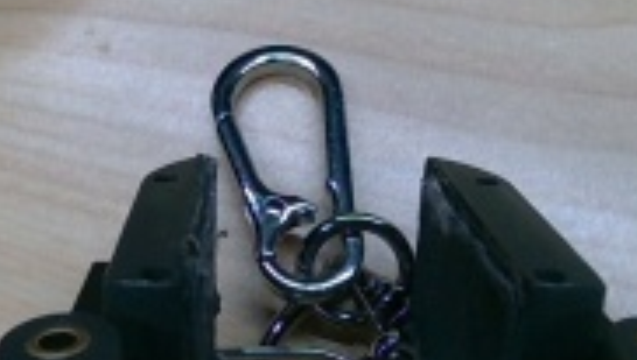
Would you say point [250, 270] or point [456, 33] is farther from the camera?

point [456, 33]

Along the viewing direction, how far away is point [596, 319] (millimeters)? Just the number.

72

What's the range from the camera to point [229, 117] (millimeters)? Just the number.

126

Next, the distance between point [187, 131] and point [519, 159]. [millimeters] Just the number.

55

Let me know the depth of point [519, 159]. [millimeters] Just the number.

126

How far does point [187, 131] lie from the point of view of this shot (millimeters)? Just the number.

127

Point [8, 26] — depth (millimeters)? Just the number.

135

